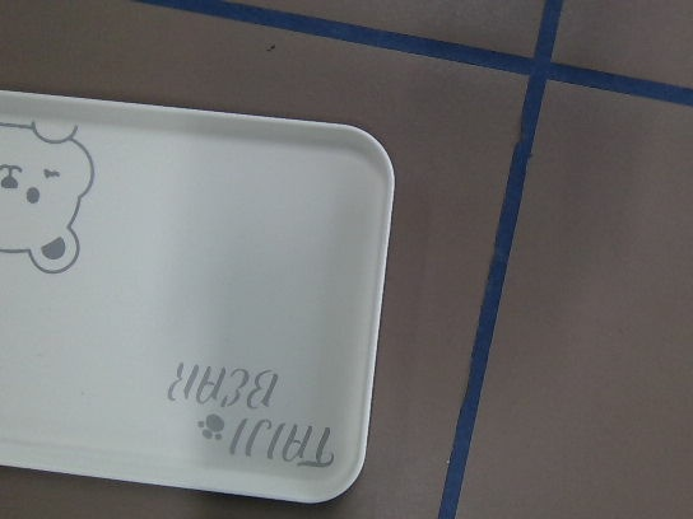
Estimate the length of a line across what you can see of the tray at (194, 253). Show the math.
Actual size ≈ 22.6 cm
Edge pixels: (162, 483), (199, 111)
Size in pixels = √((199 − 162)² + (483 − 111)²) = 374 px
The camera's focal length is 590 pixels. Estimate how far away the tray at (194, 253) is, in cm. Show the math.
Distance from the camera = focal length × actual size ÷ size in pixels = 590 × 22.6 ÷ 374 = 35.7 cm
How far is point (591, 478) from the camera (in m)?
0.357
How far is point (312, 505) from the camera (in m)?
0.361
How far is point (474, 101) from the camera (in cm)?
35.0
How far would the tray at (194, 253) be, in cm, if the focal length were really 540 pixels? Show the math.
Distance from the camera = focal length × actual size ÷ size in pixels = 540 × 22.6 ÷ 374 = 32.6 cm
